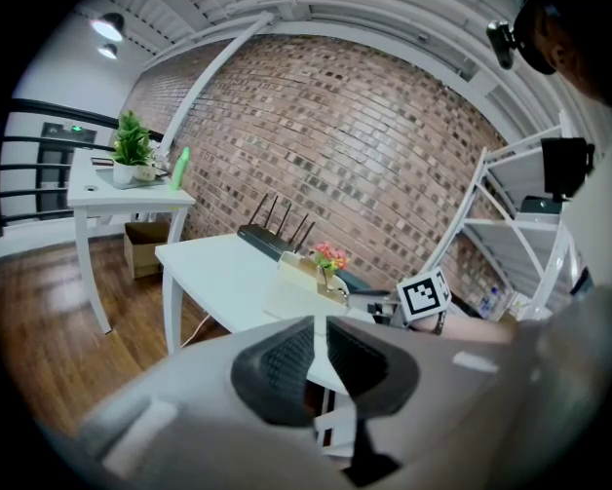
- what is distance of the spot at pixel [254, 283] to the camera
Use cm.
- 41.6 cm
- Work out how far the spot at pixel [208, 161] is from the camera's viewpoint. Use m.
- 0.871 m
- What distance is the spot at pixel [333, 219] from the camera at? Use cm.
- 77.0 cm
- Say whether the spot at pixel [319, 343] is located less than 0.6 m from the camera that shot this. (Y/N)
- Y
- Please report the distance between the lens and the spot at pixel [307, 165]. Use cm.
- 75.0 cm
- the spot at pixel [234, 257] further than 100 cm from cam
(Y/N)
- N
